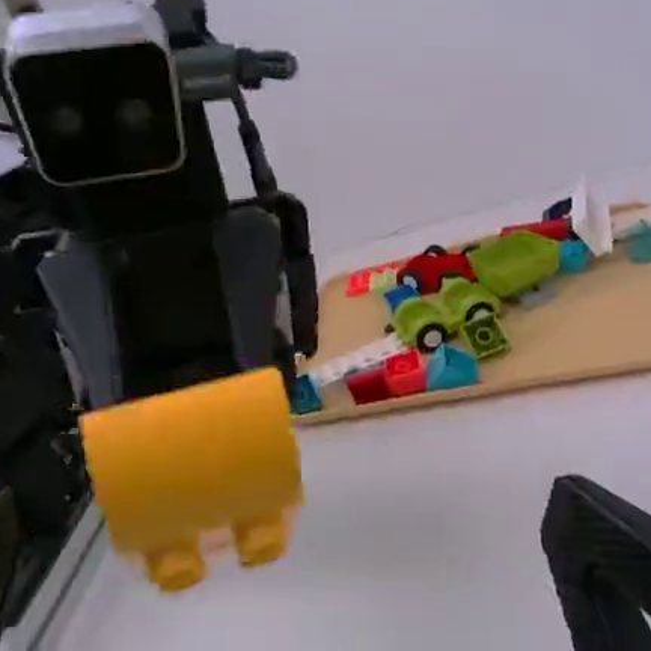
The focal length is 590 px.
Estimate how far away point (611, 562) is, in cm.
7.6
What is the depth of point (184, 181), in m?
0.203
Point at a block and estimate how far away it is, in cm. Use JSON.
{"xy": [195, 458], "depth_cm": 9.4}
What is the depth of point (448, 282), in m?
0.589
